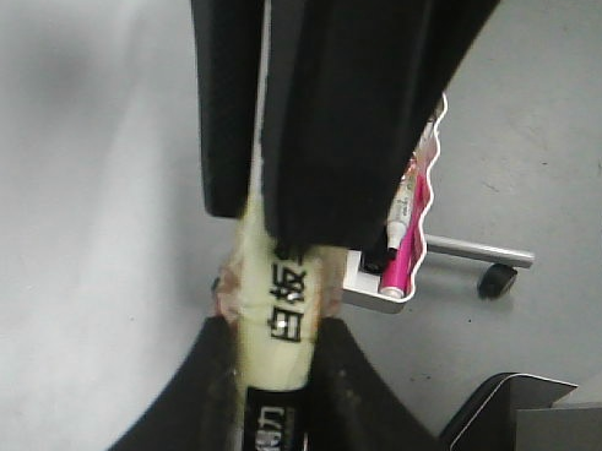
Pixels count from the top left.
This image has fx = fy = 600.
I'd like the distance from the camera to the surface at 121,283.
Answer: 7.6 inches
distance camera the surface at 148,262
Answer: 7.9 inches
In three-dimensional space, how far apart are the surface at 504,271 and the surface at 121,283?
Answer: 42.4 inches
